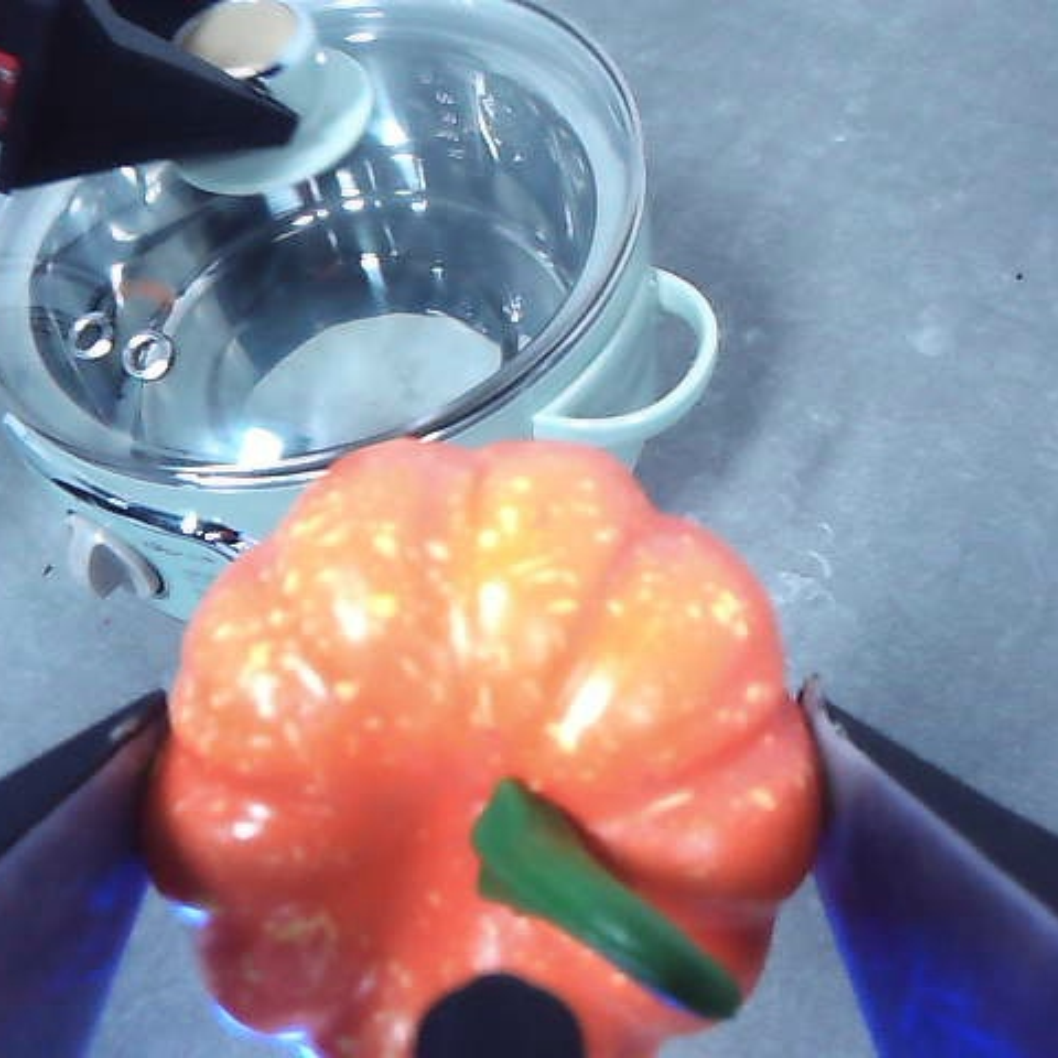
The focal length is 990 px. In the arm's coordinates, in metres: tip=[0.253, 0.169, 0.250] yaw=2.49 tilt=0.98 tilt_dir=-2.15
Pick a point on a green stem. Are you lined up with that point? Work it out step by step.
Green stem: pixel (598, 895)
Where the gripper would land, going straight down: (481, 717)
Gap right in the picture: about 0.013 m
Gap up in the picture: about -0.032 m
Picture right, in the arm's axes = (cos(yaw), sin(yaw)) = (cos(2.49), sin(2.49)) = (-0.795, 0.606)
Picture up, in the arm's axes = (-sin(yaw), cos(yaw)) = (-0.606, -0.795)
Move = gap right * picture right + gap up * picture up = 0.013 * (-0.795, 0.606) + (-0.032) * (-0.606, -0.795) = (0.009, 0.033) m
Target = tip + move = (0.253, 0.169) + (0.009, 0.033) = (0.262, 0.202) m
Distance to move = sqrt(0.009^2 + 0.033^2) = 0.034 m
Lined up (within 0.02 m)? 0.034 >= 0.02, so no
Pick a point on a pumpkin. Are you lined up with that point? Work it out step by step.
Pumpkin: pixel (479, 739)
Where the gripper would land, going straight down: (481, 717)
Gap right in the picture: about 0.003 m
Gap up in the picture: about -0.018 m
Picture right, in the arm's axes = (cos(yaw), sin(yaw)) = (cos(2.49), sin(2.49)) = (-0.795, 0.606)
Picture up, in the arm's axes = (-sin(yaw), cos(yaw)) = (-0.606, -0.795)
Move = gap right * picture right + gap up * picture up = 0.003 * (-0.795, 0.606) + (-0.018) * (-0.606, -0.795) = (0.009, 0.016) m
Target = tip + move = (0.253, 0.169) + (0.009, 0.016) = (0.262, 0.185) m
Distance to move = sqrt(0.009^2 + 0.016^2) = 0.018 m
Lined up (within 0.02 m)? 0.018 < 0.02, so yes
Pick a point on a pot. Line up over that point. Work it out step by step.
Pot: pixel (256, 490)
Where the gripper would land, going straight down: (481, 717)
Gap right in the picture: about -0.077 m
Gap up in the picture: about 0.121 m
Picture right, in the arm's axes = (cos(yaw), sin(yaw)) = (cos(2.49), sin(2.49)) = (-0.795, 0.606)
Picture up, in the arm's axes = (-sin(yaw), cos(yaw)) = (-0.606, -0.795)
Move = gap right * picture right + gap up * picture up = -0.077 * (-0.795, 0.606) + 0.121 * (-0.606, -0.795) = (-0.012, -0.143) m
Target = tip + move = (0.253, 0.169) + (-0.012, -0.143) = (0.241, 0.026) m
Distance to move = sqrt((-0.012)^2 + (-0.143)^2) = 0.144 m
Lined up already (within 0.02 m)? 0.144 >= 0.02, so no
